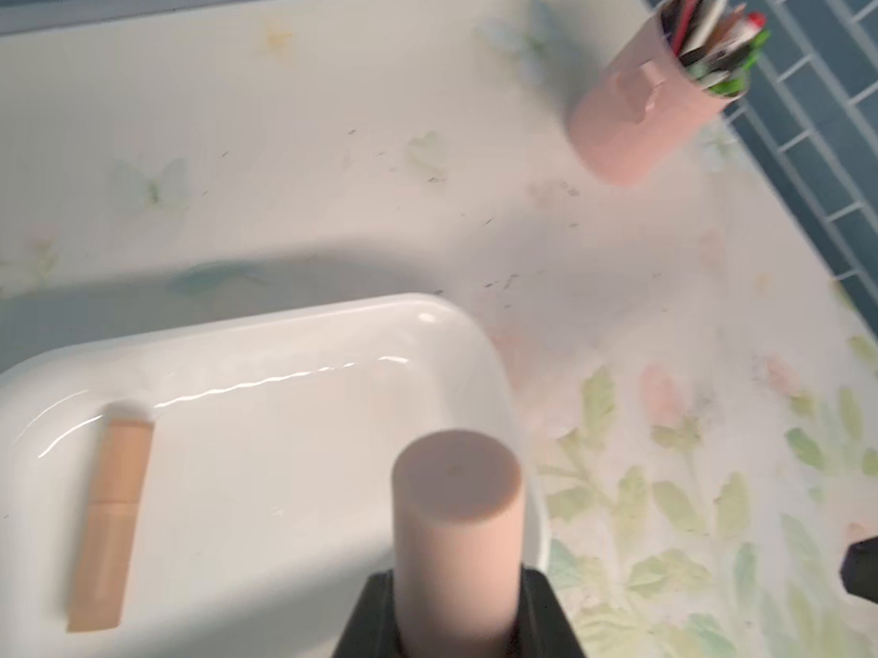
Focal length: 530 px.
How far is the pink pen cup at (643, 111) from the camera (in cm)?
42.7
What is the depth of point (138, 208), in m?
0.315
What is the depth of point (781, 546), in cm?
43.2
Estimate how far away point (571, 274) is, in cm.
43.9
